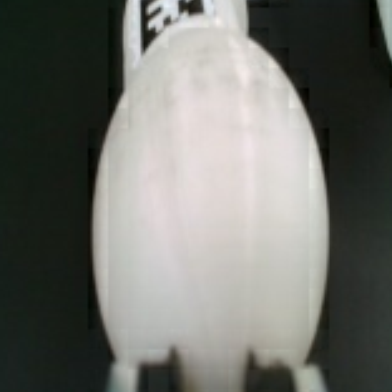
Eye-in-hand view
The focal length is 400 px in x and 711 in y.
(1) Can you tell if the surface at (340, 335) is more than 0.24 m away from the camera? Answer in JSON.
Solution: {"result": false}
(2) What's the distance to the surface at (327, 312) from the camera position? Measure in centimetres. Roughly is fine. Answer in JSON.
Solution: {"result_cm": 13}
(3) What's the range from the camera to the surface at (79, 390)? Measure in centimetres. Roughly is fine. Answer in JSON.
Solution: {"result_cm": 12}
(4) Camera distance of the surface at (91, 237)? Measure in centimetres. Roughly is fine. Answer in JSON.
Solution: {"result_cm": 14}
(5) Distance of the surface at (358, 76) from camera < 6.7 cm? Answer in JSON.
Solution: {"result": false}
